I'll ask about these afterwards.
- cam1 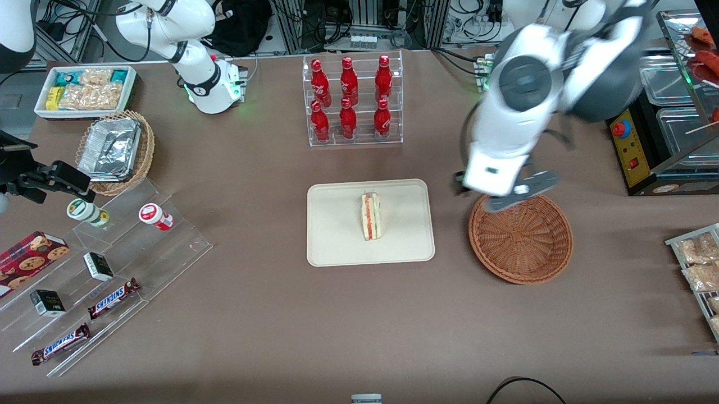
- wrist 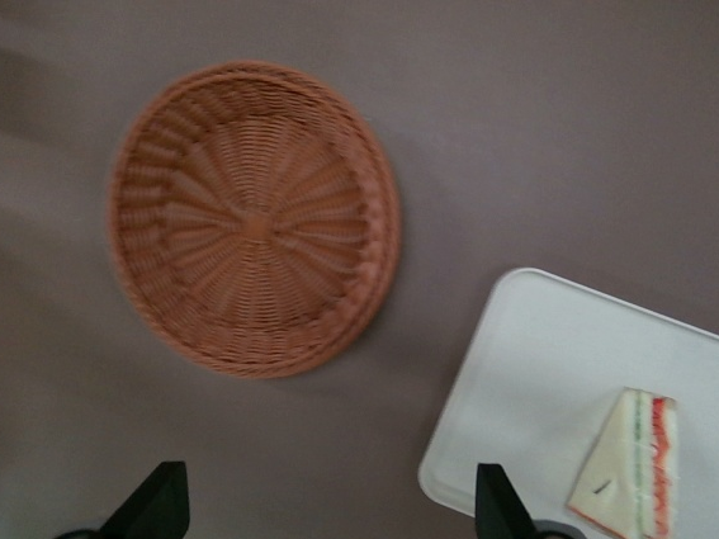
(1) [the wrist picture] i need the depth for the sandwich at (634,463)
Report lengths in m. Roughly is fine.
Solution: 0.49
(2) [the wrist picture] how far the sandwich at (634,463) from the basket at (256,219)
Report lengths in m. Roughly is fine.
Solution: 0.45
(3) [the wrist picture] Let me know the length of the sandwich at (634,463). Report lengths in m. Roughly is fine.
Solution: 0.15
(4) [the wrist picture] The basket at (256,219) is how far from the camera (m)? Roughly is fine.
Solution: 0.50
